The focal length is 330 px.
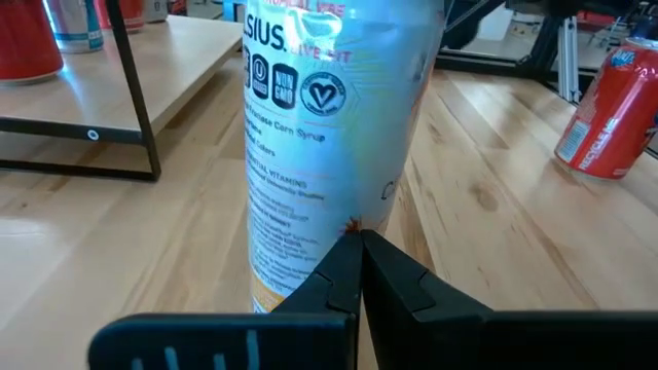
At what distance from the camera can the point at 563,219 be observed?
274 millimetres

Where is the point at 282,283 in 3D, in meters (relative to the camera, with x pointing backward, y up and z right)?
(-0.116, -0.033, -0.017)

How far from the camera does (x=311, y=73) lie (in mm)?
77

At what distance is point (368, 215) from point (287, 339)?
69mm

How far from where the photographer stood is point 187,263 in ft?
0.65

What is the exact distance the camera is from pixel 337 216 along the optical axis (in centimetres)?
9.8

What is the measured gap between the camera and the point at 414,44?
7.8 cm

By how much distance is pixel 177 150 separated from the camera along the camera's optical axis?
0.982 feet

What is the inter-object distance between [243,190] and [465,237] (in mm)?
171

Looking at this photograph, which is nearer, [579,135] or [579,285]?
[579,285]

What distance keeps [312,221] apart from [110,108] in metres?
0.24

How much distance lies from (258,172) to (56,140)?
297 millimetres

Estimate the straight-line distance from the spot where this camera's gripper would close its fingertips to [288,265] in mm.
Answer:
25

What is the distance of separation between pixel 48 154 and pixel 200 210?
0.15 meters

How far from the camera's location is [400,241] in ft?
0.77

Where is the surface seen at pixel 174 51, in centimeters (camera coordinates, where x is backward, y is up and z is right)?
(-38.8, 16.0, -18.4)

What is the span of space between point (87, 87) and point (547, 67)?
27.74 inches

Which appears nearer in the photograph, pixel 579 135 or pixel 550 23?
pixel 579 135

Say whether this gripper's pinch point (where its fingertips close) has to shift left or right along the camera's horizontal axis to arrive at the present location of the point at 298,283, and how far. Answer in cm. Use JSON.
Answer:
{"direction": "left", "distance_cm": 2.1}

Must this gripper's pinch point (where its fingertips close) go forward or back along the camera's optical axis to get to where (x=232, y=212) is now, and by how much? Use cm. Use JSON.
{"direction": "forward", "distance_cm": 13.0}

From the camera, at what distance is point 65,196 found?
23.4 cm

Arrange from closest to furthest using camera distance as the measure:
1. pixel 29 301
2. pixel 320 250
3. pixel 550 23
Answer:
pixel 320 250 < pixel 29 301 < pixel 550 23

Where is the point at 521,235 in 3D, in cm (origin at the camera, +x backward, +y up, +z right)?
(-25.1, -3.6, 14.5)

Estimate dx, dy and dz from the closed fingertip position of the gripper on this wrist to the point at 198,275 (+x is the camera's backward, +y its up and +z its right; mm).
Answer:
(-82, -32, -87)

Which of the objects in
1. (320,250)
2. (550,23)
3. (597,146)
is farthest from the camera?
(550,23)

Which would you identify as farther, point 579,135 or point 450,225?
point 579,135

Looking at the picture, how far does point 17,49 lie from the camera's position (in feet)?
0.83
